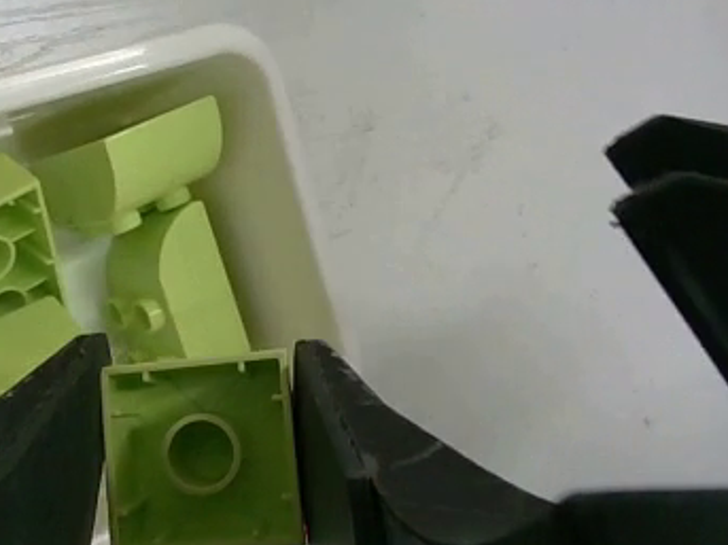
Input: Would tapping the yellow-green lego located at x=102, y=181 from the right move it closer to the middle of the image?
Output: No
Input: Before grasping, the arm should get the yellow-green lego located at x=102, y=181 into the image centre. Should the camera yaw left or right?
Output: Left
